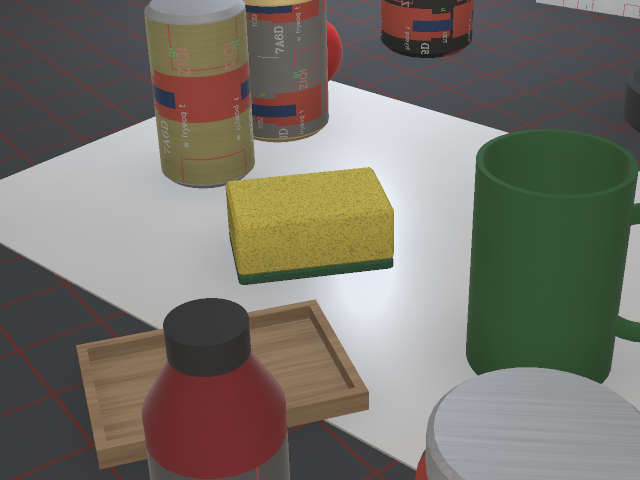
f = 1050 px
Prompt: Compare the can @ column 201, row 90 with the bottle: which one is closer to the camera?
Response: bottle

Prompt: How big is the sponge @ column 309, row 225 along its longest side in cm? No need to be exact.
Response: 10

